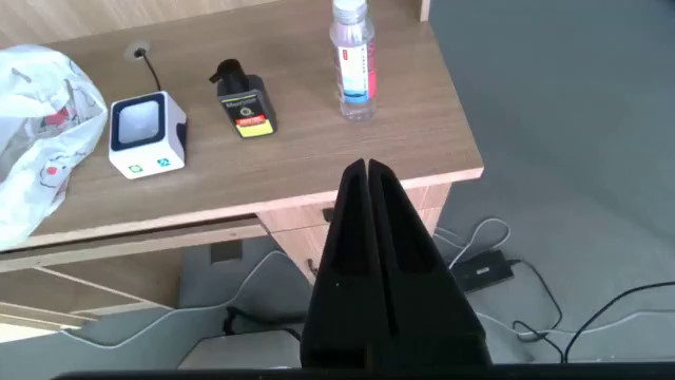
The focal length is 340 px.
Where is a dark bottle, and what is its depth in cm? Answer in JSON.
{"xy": [245, 103], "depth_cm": 48.8}
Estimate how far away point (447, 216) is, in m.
1.255
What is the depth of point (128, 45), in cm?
70.9
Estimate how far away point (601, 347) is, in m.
0.995
